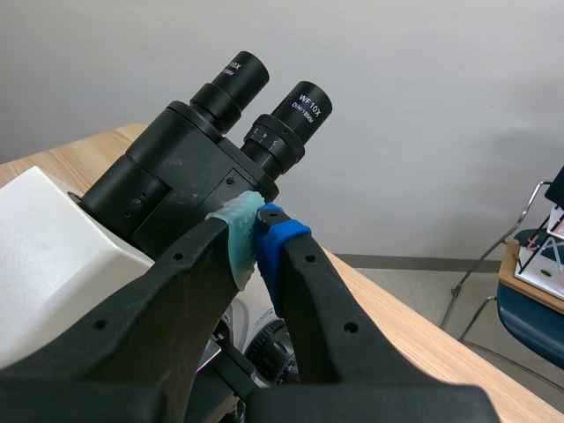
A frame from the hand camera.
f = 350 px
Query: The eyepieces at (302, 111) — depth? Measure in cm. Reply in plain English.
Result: The range from the camera to the eyepieces at (302, 111) is 20.0 cm.
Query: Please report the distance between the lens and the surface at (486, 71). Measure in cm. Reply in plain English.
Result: The camera is separated from the surface at (486, 71) by 96.6 cm.
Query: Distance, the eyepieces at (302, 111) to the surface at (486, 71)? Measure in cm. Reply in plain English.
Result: The 3D distance between the eyepieces at (302, 111) and the surface at (486, 71) comes to 100.2 cm.
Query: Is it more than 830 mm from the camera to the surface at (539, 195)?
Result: yes
